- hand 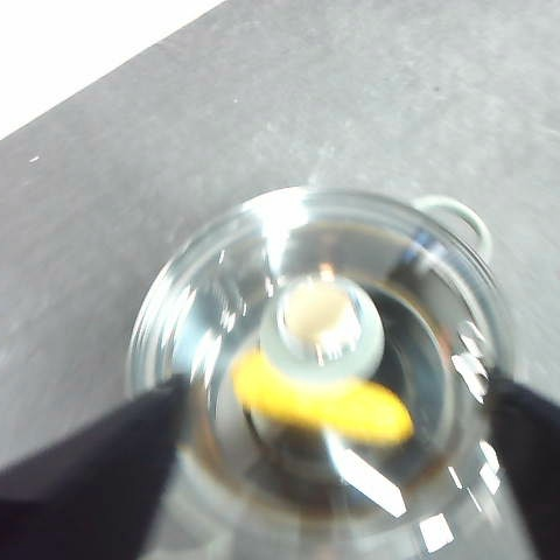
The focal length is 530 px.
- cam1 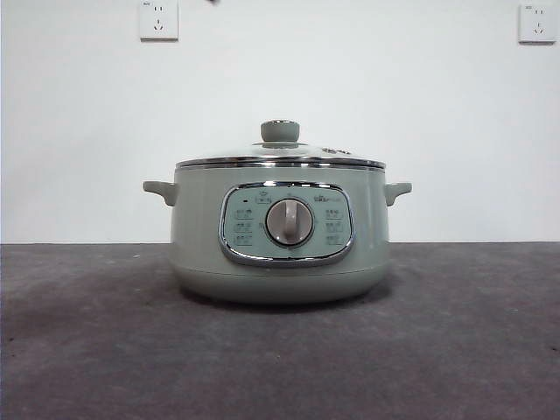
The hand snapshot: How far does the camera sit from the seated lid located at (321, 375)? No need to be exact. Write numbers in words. twenty-nine centimetres
